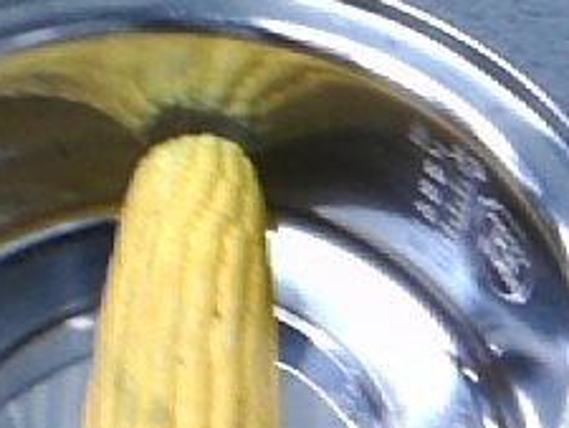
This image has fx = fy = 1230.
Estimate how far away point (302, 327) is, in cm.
38.5
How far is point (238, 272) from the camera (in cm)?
33.7
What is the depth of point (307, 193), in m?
0.385
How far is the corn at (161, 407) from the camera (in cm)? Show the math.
Real size ≈ 4.8 cm
Endpoints: (89, 397), (279, 424)
Apparent size = sqrt((279 - 89)^2 + (424 - 397)^2) = 192 px
Distance = focal length * real size / apparent size = 1230 * 4.8 / 192 = 30.8 cm
